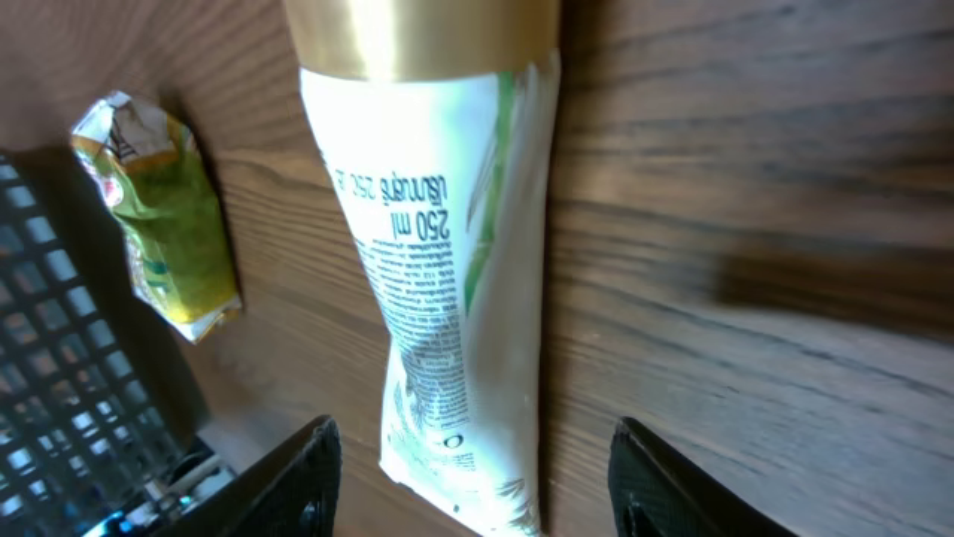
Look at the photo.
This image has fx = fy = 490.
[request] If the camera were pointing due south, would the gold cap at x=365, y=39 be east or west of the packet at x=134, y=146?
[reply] West.
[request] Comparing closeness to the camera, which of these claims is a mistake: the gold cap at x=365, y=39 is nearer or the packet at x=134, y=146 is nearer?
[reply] The packet is nearer.
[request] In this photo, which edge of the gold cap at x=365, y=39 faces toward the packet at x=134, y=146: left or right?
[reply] Left.
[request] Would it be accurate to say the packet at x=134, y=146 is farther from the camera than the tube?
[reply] Yes.
